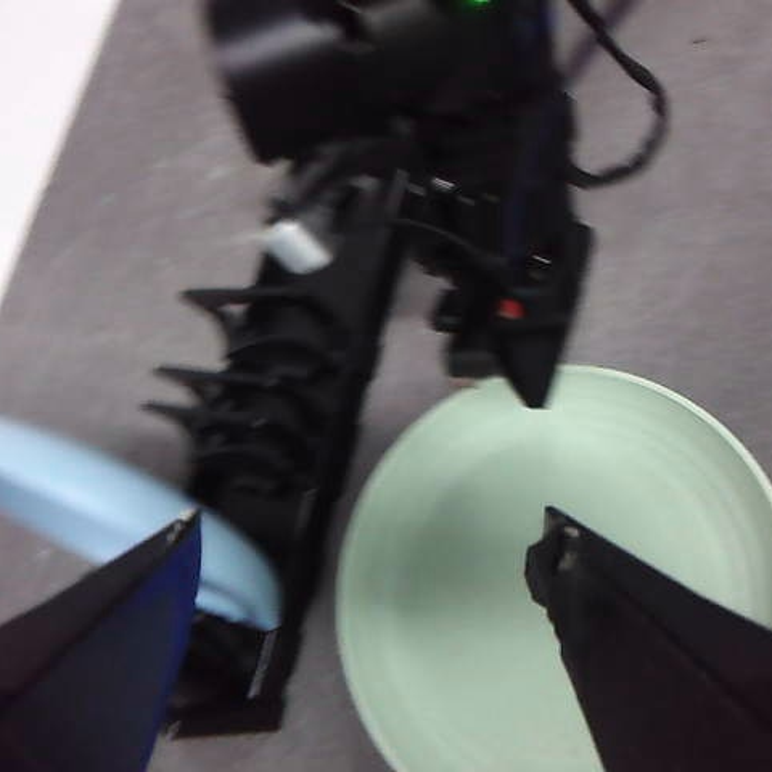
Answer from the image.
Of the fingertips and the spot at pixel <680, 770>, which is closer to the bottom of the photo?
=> the spot at pixel <680, 770>
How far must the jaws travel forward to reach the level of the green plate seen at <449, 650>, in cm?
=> 20.6
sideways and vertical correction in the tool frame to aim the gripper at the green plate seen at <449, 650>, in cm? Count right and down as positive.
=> [+4.0, +19.3]
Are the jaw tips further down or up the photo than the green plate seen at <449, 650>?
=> up
